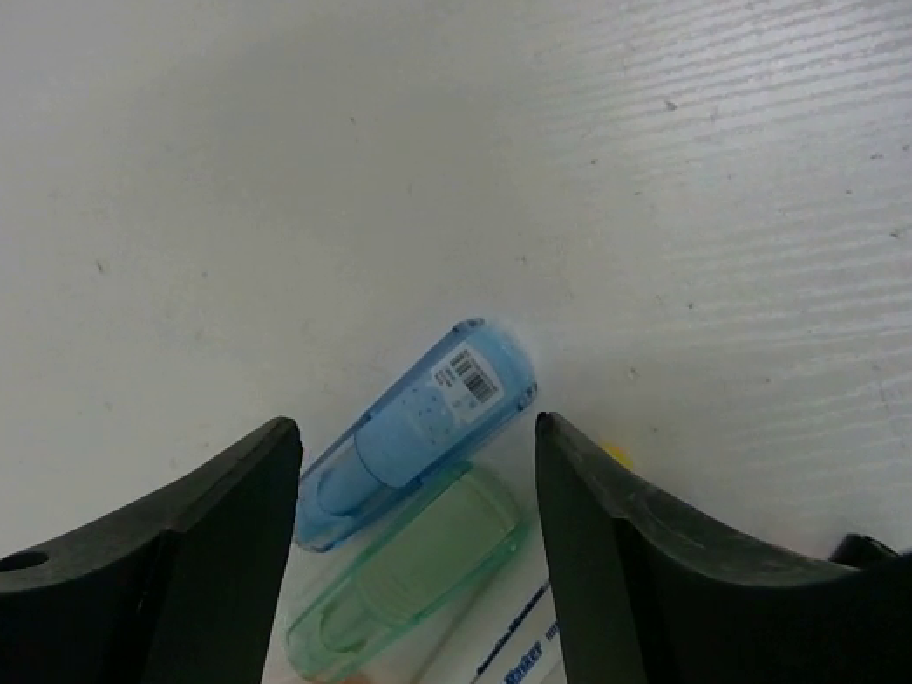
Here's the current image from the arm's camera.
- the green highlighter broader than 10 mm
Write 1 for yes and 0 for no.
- 1
